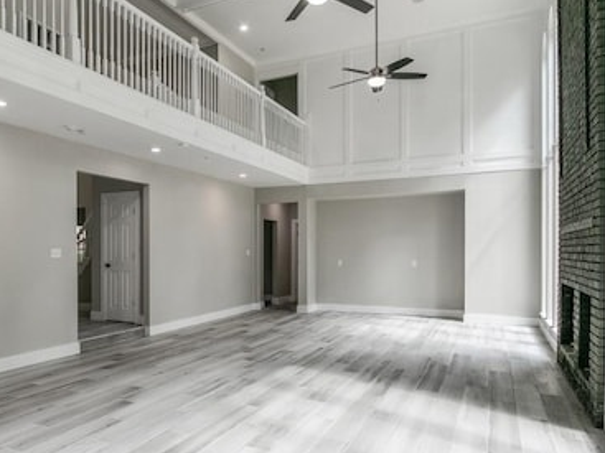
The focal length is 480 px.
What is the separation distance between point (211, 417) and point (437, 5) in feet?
26.6

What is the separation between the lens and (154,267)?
7.28 m

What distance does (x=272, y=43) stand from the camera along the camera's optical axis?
10.0 meters

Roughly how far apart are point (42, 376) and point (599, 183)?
515 cm

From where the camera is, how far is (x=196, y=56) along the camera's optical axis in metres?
6.45

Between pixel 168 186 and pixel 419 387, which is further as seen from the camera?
pixel 168 186

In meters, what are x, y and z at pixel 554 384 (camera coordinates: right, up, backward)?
(2.41, -1.57, -5.14)

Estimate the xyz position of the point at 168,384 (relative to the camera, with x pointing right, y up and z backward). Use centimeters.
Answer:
(-129, -153, -438)

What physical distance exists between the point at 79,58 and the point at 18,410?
323 centimetres

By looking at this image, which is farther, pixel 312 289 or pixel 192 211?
pixel 312 289

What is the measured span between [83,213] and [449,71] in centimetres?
750

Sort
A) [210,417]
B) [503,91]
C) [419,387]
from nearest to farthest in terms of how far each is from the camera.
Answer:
[210,417]
[419,387]
[503,91]

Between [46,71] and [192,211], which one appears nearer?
[46,71]

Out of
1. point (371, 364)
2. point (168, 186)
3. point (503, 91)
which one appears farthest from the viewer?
point (503, 91)

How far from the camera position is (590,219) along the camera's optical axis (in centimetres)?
423

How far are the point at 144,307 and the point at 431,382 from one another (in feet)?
14.2

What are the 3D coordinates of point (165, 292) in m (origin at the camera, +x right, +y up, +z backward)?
(-2.27, -1.08, -7.54)

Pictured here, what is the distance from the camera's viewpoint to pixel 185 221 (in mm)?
8158

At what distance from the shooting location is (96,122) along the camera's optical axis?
195 inches

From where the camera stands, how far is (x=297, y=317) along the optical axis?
9.71m

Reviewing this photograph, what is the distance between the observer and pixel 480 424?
3815 millimetres

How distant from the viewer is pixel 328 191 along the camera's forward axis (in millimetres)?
10408

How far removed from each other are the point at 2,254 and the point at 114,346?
209 cm
